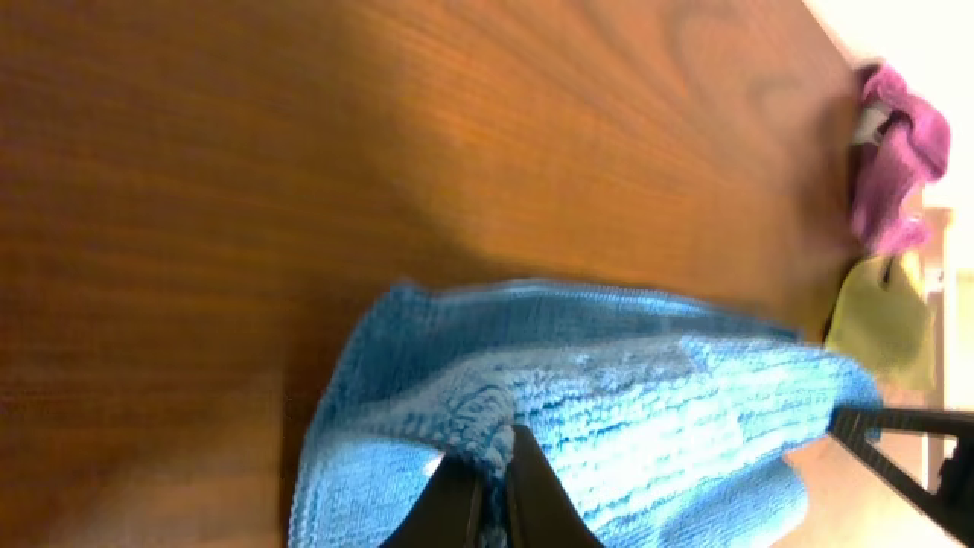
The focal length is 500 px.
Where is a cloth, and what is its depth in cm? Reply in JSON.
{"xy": [904, 130], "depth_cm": 44.1}
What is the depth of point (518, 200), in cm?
16.4
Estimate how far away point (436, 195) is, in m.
0.142
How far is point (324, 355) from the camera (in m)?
0.119
